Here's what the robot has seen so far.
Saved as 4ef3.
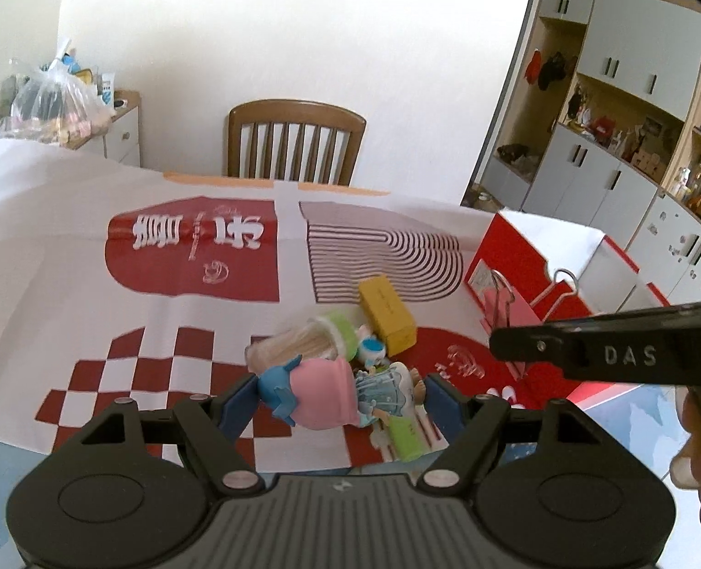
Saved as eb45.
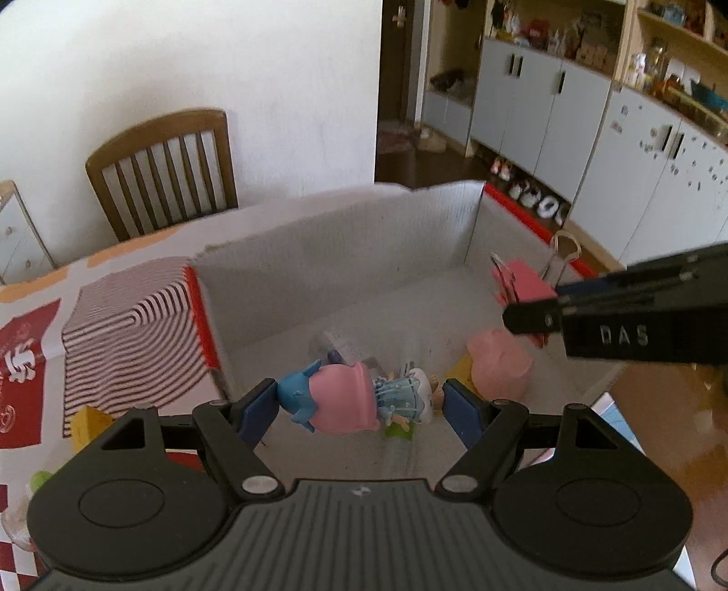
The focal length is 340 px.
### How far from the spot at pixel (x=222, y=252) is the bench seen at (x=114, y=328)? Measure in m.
0.19

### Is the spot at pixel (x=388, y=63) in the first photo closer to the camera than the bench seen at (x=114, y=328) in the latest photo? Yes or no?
no

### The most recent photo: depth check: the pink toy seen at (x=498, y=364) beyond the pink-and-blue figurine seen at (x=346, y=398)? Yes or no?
yes

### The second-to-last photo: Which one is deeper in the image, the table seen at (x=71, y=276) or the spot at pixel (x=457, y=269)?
spot at pixel (x=457, y=269)

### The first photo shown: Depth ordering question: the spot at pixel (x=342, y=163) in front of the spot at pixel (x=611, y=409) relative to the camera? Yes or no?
no

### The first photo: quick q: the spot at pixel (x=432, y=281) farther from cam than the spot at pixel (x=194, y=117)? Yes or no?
no

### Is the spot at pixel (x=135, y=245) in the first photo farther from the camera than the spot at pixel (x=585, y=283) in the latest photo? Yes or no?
yes

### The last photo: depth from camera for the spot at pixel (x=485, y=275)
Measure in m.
0.35

